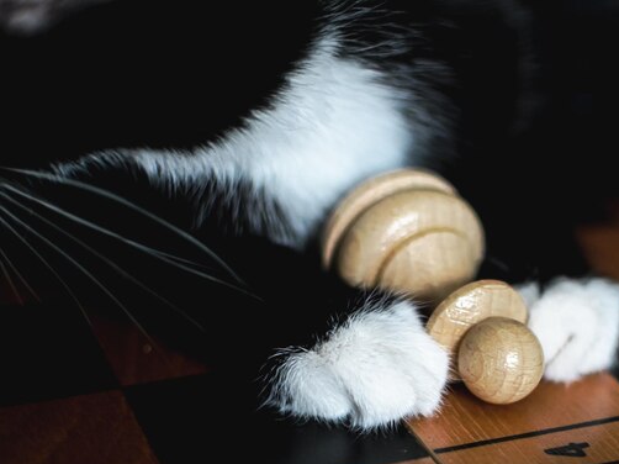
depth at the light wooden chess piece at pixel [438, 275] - 23.1 cm
